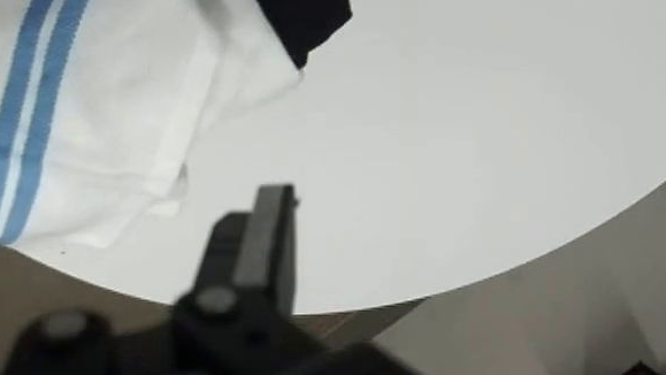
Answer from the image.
[request] Tell me which of the spot at pixel [533, 212] and the spot at pixel [411, 316] sits nearer to the lens.
[reply] The spot at pixel [533, 212]
[request] Need depth of the spot at pixel [393, 71] from the camera. I need it in millimetres.
[reply] Around 741 mm
[request] How far is the spot at pixel [321, 212] from where the picture was taken in millimetres?
[reply] Around 845 mm
[request] Estimate the distance between the camera and the spot at pixel [224, 142]. I need it in millimetres.
[reply] Around 762 mm
[request] How far from the camera would you say the spot at pixel [514, 134] is in millimetres?
[reply] Around 821 mm
[request] What distance separates the spot at pixel [523, 46] from the camera in millimetres?
[reply] Around 747 mm
[request] How far apart are the spot at pixel [514, 134] and the spot at pixel [533, 212] in real space, point to point in millimetres?
[reply] Around 121 mm
